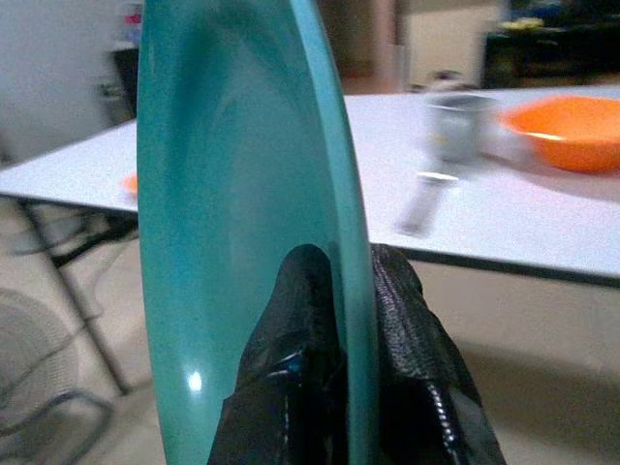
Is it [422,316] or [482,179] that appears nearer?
[422,316]

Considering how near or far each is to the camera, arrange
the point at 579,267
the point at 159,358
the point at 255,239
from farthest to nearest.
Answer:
the point at 579,267, the point at 159,358, the point at 255,239

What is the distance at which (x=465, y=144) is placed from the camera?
51.2cm

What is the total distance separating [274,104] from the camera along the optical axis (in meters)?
0.106

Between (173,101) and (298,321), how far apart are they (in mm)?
129

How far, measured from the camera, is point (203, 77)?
0.143 metres

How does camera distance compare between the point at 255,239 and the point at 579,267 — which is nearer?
the point at 255,239

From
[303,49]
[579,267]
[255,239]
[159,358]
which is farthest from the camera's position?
[579,267]

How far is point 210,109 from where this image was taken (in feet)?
0.484

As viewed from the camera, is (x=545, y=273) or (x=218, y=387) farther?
(x=545, y=273)

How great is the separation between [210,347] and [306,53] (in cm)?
15.4

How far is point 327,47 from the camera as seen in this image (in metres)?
0.060

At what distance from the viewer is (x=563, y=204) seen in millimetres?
434

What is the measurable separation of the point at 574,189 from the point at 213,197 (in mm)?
459

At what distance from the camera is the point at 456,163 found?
21.29 inches

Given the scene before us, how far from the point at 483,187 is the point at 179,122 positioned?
428mm

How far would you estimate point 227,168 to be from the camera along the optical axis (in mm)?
147

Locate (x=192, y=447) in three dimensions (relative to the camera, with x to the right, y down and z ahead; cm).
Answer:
(-5.3, 9.8, 17.6)

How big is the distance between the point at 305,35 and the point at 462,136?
1.624 ft

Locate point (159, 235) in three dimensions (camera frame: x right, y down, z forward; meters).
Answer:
(-0.074, 0.004, 0.193)

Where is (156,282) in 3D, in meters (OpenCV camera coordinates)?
(-0.077, 0.027, 0.195)

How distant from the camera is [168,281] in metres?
0.194

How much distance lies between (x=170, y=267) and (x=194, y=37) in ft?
0.354
